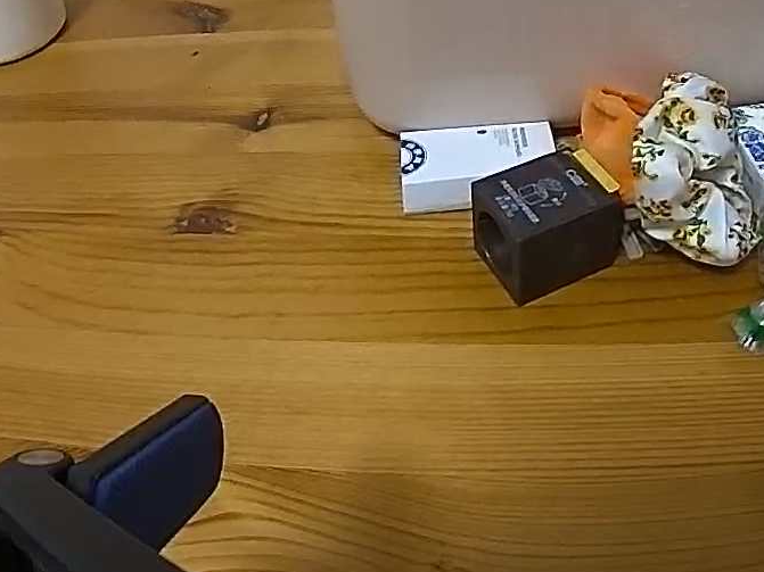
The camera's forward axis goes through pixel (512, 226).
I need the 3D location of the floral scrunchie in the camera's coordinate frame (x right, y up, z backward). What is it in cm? (6.1, 0.9, -26.9)
